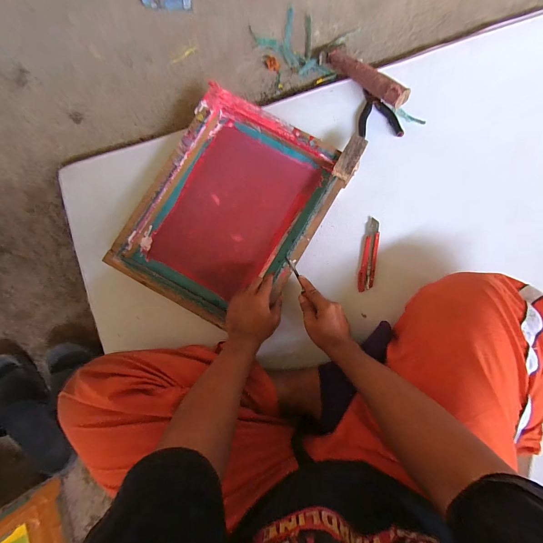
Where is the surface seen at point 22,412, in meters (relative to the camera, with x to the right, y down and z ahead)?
(-0.546, 0.309, 0.592)

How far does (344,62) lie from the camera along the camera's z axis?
23.85 inches

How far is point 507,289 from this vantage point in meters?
0.462

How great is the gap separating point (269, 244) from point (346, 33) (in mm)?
578

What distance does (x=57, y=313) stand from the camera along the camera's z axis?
1.961 ft

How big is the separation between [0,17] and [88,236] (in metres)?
0.608

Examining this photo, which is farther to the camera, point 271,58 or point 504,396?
point 271,58

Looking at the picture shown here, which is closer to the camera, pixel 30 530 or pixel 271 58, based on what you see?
pixel 30 530

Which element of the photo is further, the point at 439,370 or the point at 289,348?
the point at 289,348

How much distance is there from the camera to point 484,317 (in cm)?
43.2

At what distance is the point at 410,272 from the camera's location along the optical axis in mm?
582

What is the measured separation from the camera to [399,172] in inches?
24.26

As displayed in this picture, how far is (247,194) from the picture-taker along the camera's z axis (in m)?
0.607

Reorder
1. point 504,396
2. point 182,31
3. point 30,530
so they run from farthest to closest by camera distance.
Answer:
1. point 182,31
2. point 30,530
3. point 504,396

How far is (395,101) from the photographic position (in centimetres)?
55.4

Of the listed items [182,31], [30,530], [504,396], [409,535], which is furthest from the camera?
[182,31]

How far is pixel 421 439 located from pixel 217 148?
2.113 feet

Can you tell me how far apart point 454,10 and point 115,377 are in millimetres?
1089

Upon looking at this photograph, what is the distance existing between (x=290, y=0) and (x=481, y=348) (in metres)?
0.884

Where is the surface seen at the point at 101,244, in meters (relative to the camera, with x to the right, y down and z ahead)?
(-0.368, -0.057, 0.583)

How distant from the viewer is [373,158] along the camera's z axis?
606mm

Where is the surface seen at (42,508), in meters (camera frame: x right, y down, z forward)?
(-0.445, 0.462, 0.525)

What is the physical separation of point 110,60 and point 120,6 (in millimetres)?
137
